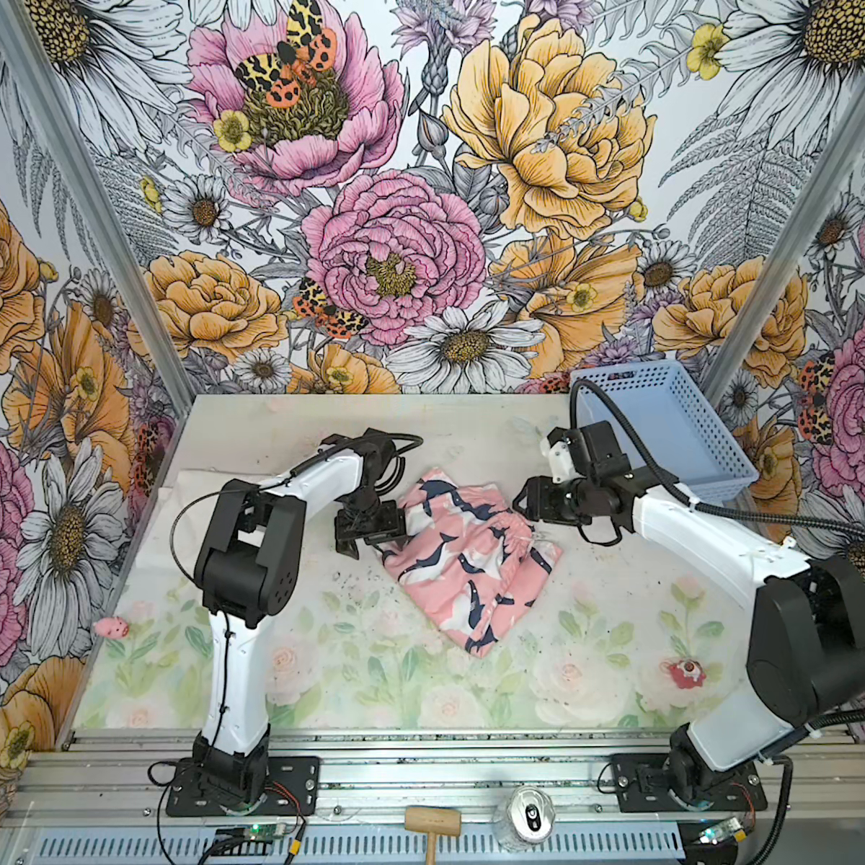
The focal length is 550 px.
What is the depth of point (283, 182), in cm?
91.0
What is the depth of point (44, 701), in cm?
81.1
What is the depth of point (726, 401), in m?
1.223
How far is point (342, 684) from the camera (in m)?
0.845
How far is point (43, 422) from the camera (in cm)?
81.2
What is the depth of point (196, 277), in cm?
103.8
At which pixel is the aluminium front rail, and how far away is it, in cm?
(370, 781), 76.8 cm
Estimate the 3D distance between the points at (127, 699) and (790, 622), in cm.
87.5
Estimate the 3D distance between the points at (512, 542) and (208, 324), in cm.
75.2
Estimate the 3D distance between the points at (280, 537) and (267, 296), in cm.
66.1
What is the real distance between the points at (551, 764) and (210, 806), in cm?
47.4
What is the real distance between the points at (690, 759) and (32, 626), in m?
0.906
